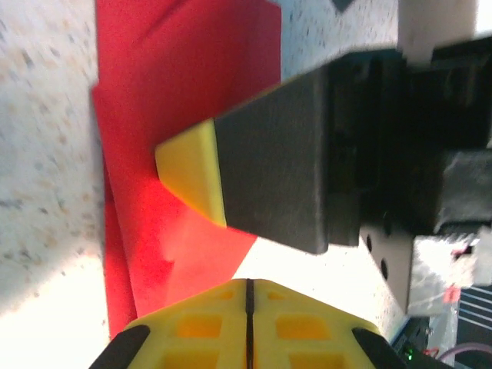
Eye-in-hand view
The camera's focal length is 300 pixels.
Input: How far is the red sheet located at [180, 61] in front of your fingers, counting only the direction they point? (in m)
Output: 0.065 m
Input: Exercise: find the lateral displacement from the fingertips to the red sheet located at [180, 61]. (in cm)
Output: left 3.0 cm
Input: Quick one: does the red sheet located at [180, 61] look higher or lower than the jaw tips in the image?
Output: higher
